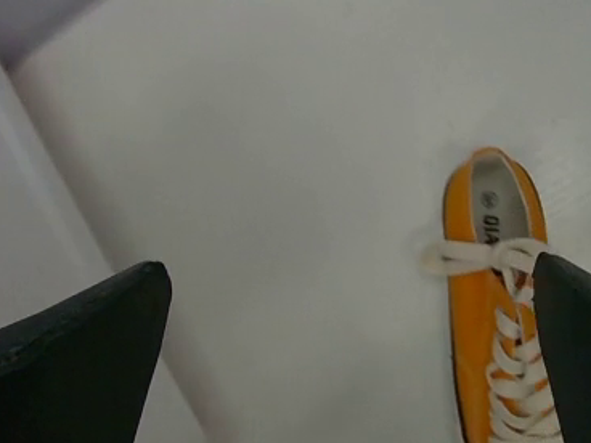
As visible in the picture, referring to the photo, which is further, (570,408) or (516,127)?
(516,127)

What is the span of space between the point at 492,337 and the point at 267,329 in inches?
7.01

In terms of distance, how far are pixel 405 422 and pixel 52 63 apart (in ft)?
1.40

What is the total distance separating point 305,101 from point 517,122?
17.0cm

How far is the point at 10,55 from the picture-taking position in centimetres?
54.4

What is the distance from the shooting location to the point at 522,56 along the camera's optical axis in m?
0.47

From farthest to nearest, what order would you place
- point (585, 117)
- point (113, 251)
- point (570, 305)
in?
point (113, 251), point (585, 117), point (570, 305)

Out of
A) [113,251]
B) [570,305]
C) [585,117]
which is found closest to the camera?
[570,305]

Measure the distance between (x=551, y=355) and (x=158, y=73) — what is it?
0.49 metres

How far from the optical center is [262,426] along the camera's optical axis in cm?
49.5

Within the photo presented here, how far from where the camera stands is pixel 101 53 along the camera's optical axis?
578 mm

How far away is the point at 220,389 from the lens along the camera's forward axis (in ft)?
1.67

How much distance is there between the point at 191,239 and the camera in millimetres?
532

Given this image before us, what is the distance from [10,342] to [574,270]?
4.01 inches

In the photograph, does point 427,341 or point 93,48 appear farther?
point 93,48

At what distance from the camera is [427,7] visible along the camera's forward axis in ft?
1.63

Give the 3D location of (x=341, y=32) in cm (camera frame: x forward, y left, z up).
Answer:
(51.8, -3.8, 15.6)

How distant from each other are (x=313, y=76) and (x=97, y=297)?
42.3 centimetres

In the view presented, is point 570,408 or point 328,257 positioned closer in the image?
point 570,408

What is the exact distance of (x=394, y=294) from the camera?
0.48m

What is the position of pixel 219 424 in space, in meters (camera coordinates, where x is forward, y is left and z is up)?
(0.506, 0.057, -0.156)

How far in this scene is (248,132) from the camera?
0.53 metres

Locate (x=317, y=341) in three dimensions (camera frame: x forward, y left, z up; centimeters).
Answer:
(49.0, -1.7, -9.1)
